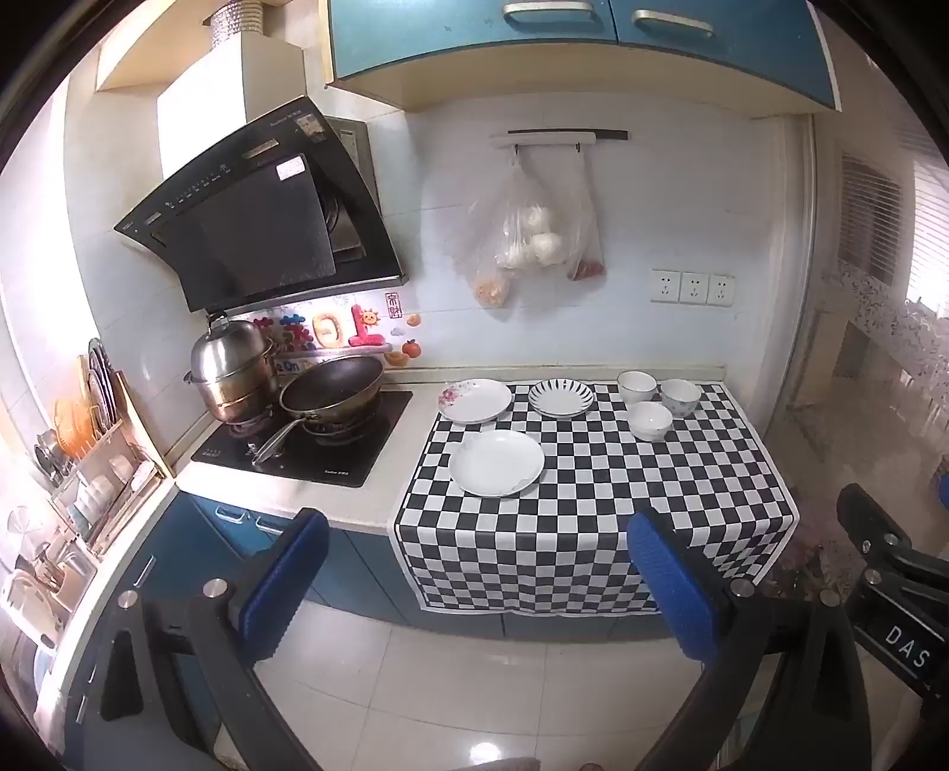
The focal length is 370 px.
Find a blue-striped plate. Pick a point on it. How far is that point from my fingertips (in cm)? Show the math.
Where the fingertips would meet: pixel (476, 495), depth ≈ 13.1 cm
Blue-striped plate: pixel (561, 398), depth ≈ 102.3 cm
Forward = object depth − fingertip depth = 102.3 − 13.1 = 89.2 cm
Right of the fingertips ≈ 24.0 cm
Down from the fingertips ≈ -4.2 cm
Total distance = √(forward² + right² + down²) = √(89.2² + 24.0² + (-4.2)²) = 92.5 cm
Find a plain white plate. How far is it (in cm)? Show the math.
Position in the image: (497, 463)
Opposite edges: (449, 462), (544, 465)
Span in the image = √((544 − 449)² + (465 − 462)²) = 95 px
Physical span ≈ 21.7 cm
Distance = focal length × physical span / span in the image = 370 × 21.7 / 95 = 84.5 cm
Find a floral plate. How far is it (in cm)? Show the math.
Position in the image: (475, 401)
Opposite edges: (438, 401), (511, 401)
Span in the image = 511 − 438 = 73 px
Physical span ≈ 21.1 cm
Distance = focal length × physical span / span in the image = 370 × 21.1 / 73 = 106.9 cm
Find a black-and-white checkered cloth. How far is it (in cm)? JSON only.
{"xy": [594, 510], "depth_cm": 69.6}
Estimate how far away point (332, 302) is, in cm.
110.3
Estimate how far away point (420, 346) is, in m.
1.15
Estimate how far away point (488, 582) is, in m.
0.75
